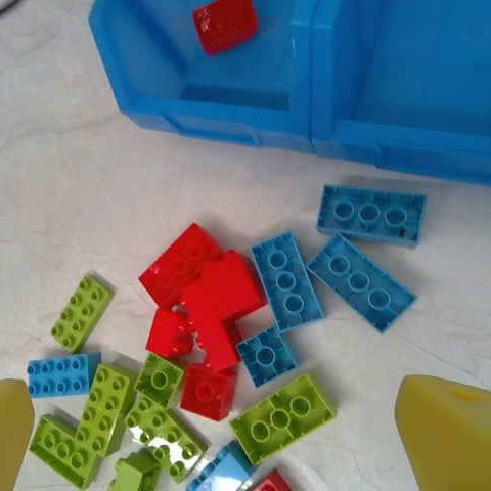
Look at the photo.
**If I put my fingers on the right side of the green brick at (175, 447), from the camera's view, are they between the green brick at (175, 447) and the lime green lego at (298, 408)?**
Yes.

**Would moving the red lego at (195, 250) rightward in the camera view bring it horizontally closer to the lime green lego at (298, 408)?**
Yes.

